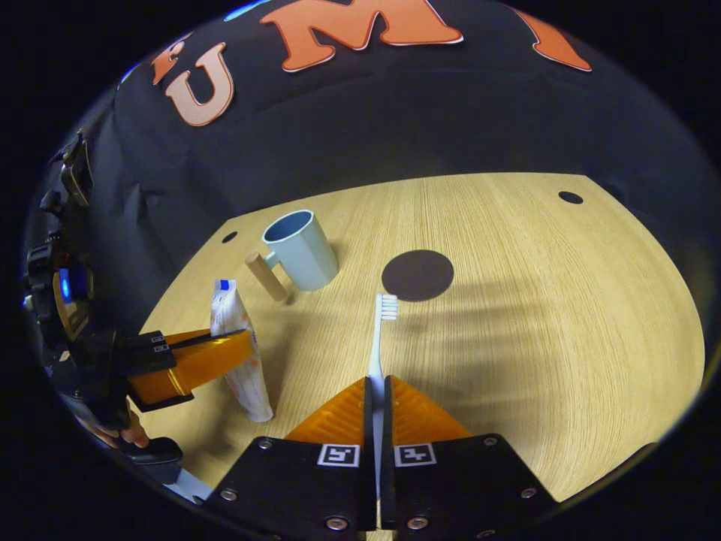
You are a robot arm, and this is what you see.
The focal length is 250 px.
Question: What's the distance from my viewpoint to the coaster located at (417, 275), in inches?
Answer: The distance between the lens and the coaster located at (417, 275) is 11.6 inches.

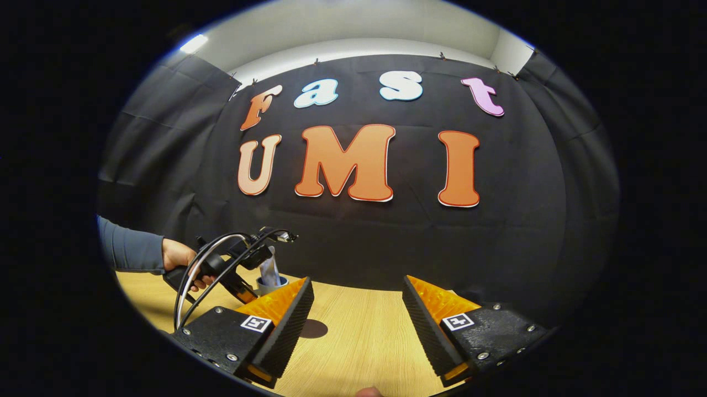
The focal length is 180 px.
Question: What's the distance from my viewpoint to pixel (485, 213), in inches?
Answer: The distance between the lens and pixel (485, 213) is 18.2 inches.

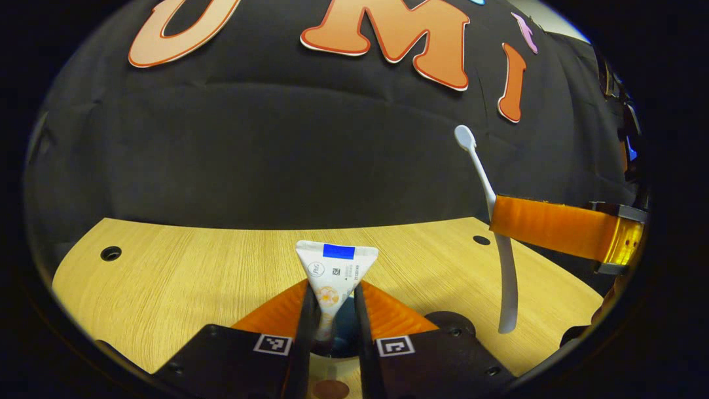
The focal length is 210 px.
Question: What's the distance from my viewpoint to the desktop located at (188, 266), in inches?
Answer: The distance between the lens and the desktop located at (188, 266) is 10.3 inches.

